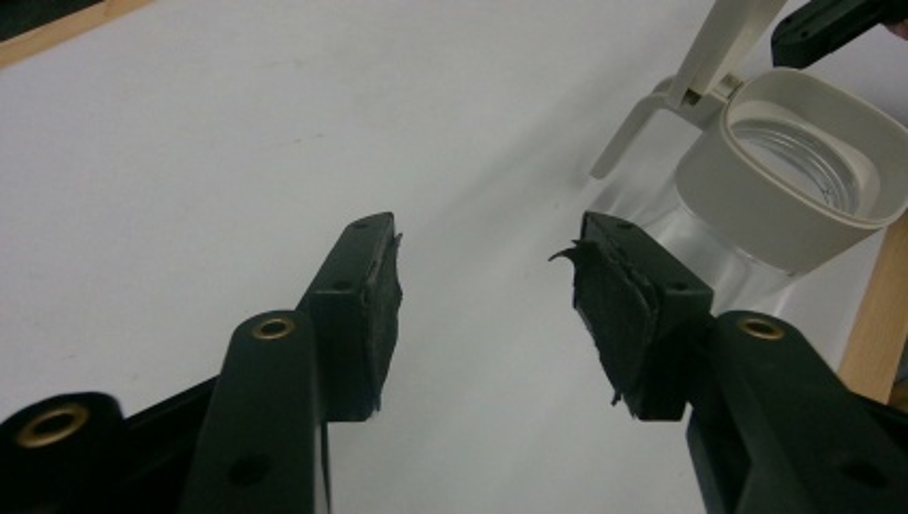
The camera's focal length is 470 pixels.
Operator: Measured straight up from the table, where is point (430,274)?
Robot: Its height is 0.0 cm.
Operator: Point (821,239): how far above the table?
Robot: It's 9.4 cm up.
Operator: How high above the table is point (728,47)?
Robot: Its height is 12.2 cm.
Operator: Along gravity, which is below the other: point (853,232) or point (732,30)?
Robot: It's point (853,232).
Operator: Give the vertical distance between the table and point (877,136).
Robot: It's 10.1 cm up.
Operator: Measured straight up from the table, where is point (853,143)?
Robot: It's 9.3 cm up.
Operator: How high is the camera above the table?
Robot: The camera is at 22.6 cm.
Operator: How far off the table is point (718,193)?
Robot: It's 8.6 cm up.
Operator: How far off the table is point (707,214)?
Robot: It's 7.6 cm up.
